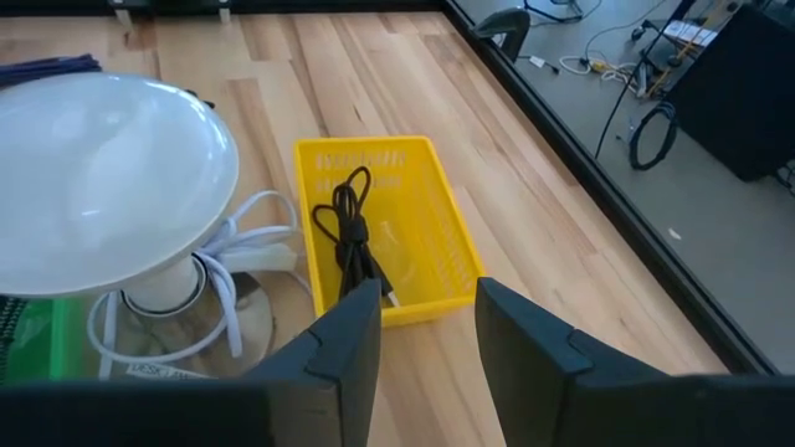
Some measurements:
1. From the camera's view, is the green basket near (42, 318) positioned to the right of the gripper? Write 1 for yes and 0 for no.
0
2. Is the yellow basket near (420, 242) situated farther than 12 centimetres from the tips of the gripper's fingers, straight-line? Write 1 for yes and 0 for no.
1
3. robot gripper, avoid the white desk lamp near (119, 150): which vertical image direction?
Down.
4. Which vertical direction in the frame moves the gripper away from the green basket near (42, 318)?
Up.
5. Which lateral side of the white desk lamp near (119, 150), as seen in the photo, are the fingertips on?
Right.
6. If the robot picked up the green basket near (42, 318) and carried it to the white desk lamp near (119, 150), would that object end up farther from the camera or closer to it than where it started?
Closer.
